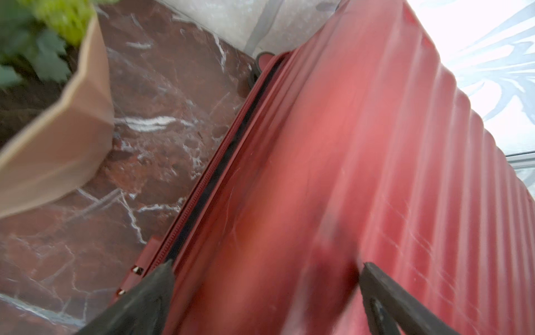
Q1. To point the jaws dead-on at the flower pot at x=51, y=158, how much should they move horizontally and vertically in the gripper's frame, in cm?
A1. left 11.4, up 4.7

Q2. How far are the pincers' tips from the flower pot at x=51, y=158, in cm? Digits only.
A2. 12.7

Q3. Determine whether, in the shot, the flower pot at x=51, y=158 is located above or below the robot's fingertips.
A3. above

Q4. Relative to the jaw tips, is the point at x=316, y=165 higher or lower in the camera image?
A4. higher

